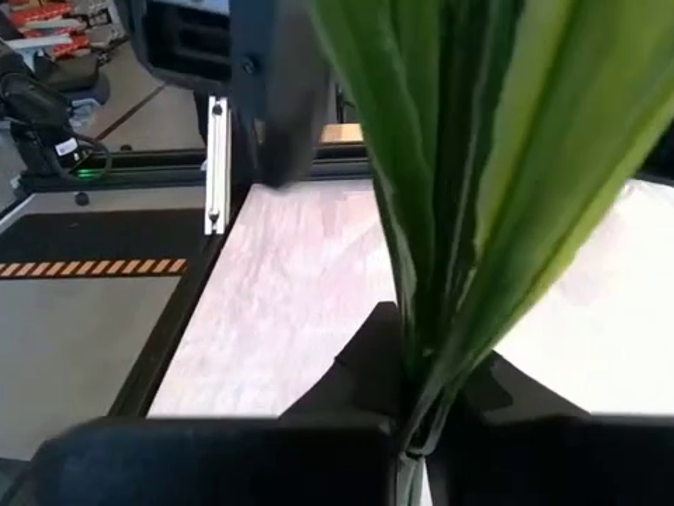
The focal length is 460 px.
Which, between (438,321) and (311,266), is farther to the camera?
(311,266)

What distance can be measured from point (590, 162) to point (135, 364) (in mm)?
335

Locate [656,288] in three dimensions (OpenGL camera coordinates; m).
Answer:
(0.250, -0.028, -0.345)

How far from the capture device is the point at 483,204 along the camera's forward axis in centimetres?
6.4

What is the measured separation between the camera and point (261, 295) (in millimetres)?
379

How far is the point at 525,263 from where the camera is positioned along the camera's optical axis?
0.211ft

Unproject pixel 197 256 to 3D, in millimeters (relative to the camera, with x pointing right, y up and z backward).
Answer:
(-132, -3, -436)

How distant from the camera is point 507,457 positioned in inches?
1.94

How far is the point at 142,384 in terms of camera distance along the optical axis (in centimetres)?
31.3

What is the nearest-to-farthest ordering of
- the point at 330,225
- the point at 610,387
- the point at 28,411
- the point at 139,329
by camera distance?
the point at 610,387 < the point at 330,225 < the point at 28,411 < the point at 139,329

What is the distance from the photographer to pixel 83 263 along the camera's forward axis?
1.874 m

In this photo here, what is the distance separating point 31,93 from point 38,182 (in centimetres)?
10.6

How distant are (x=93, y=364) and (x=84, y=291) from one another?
0.409 m

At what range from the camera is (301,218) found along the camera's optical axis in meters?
0.474

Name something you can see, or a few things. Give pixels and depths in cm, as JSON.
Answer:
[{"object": "bunched green stems", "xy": [419, 394], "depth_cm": 7.6}]

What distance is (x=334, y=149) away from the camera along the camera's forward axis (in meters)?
0.575

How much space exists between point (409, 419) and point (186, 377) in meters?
0.269

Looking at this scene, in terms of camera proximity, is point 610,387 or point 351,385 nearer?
point 351,385
